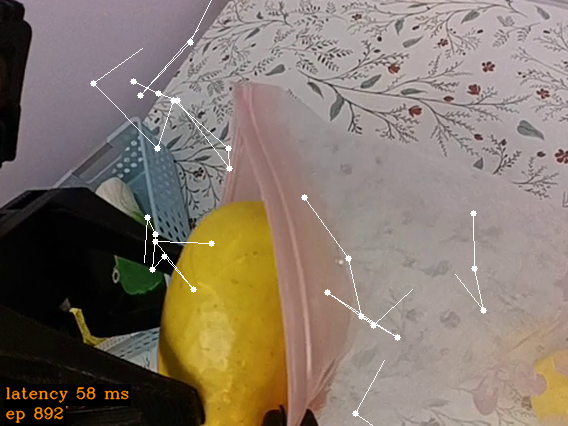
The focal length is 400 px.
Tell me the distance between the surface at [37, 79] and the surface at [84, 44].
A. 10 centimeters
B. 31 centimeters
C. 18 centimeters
A
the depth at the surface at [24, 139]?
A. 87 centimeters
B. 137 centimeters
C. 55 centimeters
C
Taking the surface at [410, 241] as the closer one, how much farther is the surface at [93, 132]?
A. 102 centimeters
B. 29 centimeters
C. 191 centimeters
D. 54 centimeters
B
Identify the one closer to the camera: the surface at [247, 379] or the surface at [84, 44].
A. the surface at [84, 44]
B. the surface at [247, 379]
B
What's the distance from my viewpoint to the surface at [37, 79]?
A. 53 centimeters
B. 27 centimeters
A
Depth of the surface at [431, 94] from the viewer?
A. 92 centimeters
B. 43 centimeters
B
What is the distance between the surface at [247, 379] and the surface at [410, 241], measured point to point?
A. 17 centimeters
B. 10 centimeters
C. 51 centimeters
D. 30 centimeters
D
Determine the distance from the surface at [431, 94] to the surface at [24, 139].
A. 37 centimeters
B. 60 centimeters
B
